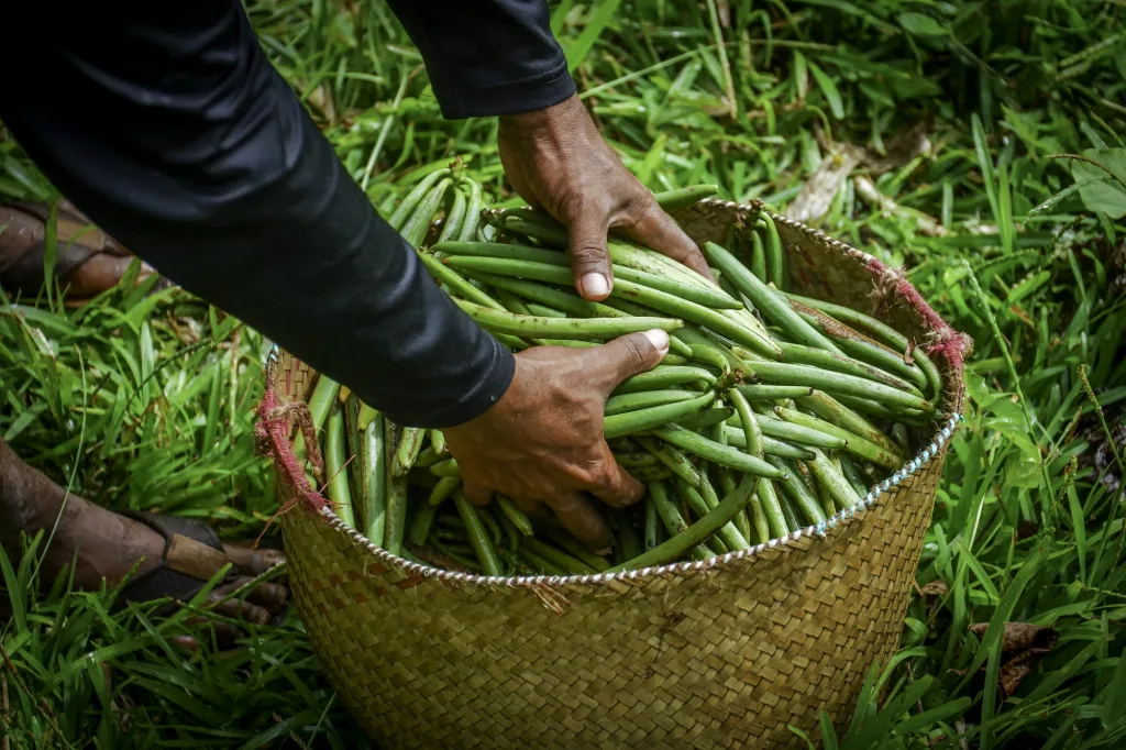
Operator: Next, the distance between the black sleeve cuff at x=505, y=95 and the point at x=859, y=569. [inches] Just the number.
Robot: 16.7
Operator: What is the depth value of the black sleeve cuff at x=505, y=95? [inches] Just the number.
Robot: 44.0
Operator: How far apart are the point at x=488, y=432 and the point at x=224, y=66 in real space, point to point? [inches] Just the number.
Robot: 11.3
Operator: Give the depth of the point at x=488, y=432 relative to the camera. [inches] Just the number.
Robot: 38.1
